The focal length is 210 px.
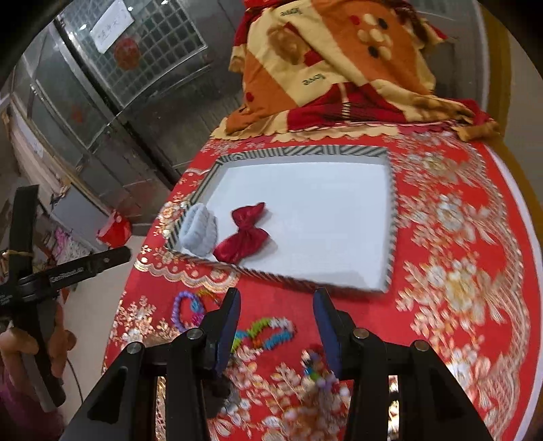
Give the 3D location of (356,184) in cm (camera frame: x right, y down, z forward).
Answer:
(12.5, -8.5, 29.2)

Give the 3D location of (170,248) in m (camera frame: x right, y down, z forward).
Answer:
(-0.175, 0.014, 0.323)

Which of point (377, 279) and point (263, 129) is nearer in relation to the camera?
point (377, 279)

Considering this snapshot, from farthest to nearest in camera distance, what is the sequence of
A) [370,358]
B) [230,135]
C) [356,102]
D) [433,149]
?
[230,135]
[356,102]
[433,149]
[370,358]

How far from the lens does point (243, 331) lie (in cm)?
22.9

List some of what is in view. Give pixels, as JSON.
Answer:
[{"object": "multicoloured bead bracelet", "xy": [268, 330]}]

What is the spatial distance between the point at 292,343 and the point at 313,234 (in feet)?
0.459

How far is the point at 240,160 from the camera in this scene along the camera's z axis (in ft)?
1.319

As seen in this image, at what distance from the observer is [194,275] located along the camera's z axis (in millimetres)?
309

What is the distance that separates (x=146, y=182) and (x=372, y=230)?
4.827ft

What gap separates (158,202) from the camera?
4.780 feet

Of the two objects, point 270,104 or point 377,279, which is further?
point 270,104

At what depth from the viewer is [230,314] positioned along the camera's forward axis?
9.7 cm

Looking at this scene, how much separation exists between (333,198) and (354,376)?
26.2cm

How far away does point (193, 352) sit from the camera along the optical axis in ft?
0.221

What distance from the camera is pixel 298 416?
0.533 ft

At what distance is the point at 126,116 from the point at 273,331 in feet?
4.164

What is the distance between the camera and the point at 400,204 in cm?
25.2
